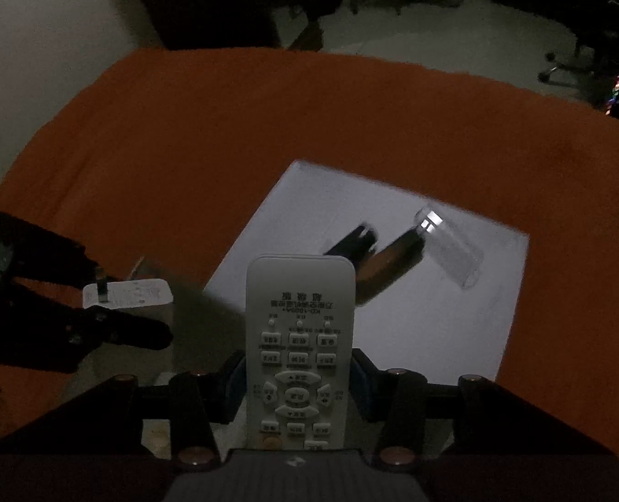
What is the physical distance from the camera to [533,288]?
0.372 meters

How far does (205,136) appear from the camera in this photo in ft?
2.096

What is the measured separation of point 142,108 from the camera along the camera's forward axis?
780 mm

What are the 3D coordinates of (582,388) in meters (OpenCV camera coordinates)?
(0.330, 0.156, 0.291)

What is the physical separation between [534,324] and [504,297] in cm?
5.9

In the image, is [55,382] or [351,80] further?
[351,80]

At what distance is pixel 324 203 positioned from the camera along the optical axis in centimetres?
46.9

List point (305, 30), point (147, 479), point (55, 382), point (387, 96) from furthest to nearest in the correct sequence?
point (305, 30) → point (387, 96) → point (55, 382) → point (147, 479)

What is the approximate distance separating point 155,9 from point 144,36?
15.2 cm

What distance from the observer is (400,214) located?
441mm

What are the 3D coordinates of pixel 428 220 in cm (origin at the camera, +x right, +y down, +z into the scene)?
(15.3, -4.2, 42.6)

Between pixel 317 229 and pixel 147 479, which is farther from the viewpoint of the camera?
pixel 317 229

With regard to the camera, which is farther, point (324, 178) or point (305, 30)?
point (305, 30)

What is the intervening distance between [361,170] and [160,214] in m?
0.339

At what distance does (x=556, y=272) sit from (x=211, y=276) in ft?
1.525

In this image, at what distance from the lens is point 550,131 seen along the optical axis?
1.660 feet

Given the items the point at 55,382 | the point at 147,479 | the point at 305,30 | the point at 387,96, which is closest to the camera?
the point at 147,479

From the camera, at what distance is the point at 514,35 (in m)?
1.607

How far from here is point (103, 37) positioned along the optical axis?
1101mm

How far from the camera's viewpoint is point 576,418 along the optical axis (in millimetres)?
275

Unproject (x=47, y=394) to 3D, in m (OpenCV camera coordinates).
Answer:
(-0.426, 0.224, 0.402)

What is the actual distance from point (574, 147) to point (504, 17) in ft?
7.316

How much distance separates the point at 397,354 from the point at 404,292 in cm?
7.2
